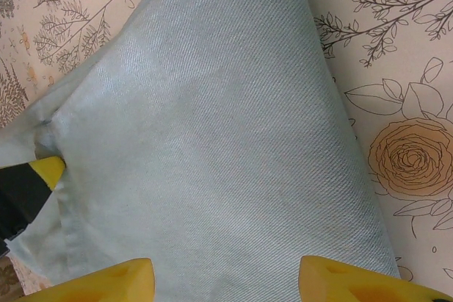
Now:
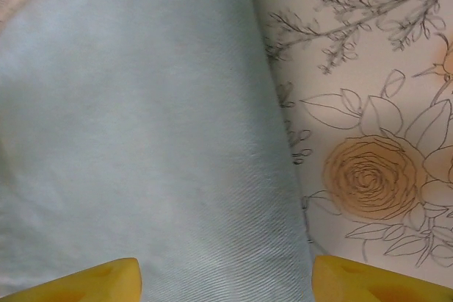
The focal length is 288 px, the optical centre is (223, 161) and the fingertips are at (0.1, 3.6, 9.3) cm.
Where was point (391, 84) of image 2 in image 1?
[430, 70]
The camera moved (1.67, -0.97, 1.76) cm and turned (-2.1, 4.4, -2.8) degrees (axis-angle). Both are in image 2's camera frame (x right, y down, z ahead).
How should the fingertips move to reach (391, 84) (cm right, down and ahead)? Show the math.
Same point in image 1: (430, 70)
Lens distortion: small, but the point shifts too little to triangulate reliably
Depth by eye ≈ 10.8 cm
Right of the camera = (x − centre x) × depth / focal length = (391 − 223) × 10.8 / 288 = 6.3 cm
Down from the camera = (y − centre y) × depth / focal length = (84 − 161) × 10.8 / 288 = -2.9 cm
Offset = (right, down, depth) − fingertips = (6.3, -2.9, 10.8) − (0.1, 3.6, 9.3) = (6.2, -6.5, 1.5) cm
If I closed now, would that point be between the fingertips? no
